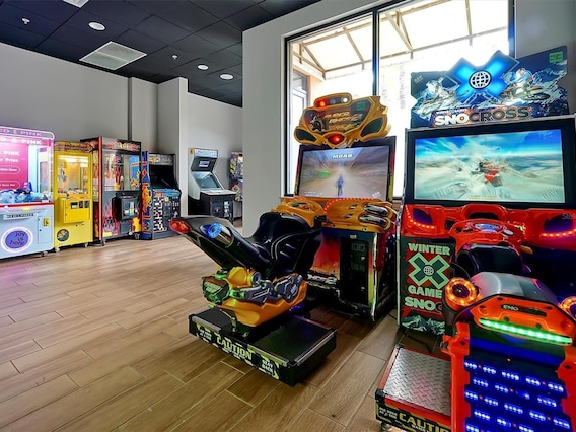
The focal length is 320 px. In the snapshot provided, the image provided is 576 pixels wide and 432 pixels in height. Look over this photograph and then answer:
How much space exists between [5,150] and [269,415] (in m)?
5.12

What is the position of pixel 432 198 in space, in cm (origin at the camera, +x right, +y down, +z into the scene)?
(101, -12, 229)

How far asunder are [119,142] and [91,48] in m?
1.46

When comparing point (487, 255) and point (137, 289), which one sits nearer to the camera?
point (487, 255)

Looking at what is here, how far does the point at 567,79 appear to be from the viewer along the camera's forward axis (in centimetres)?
239

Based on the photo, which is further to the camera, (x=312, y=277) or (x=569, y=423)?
(x=312, y=277)

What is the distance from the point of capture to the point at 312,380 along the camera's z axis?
176 cm

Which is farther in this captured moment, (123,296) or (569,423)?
(123,296)

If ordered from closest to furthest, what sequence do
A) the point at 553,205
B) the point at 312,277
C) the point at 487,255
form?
the point at 487,255
the point at 553,205
the point at 312,277

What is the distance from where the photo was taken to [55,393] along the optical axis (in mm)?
1585

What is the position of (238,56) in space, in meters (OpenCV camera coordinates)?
(-0.82, -2.63, 5.23)

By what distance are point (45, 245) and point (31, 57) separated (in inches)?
117

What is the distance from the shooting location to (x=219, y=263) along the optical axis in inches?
75.2

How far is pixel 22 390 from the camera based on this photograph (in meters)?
1.60

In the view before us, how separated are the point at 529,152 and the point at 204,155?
6.26 m

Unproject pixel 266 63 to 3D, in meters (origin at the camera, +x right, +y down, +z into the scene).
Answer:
(-0.29, -1.97, 4.12)

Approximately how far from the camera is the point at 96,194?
208 inches

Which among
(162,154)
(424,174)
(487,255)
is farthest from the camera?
(162,154)

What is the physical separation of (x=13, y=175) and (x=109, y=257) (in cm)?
177

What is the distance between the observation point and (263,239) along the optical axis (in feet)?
7.60

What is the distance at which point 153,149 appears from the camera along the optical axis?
22.3ft

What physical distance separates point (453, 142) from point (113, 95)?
19.9 ft

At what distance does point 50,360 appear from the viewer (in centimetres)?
188
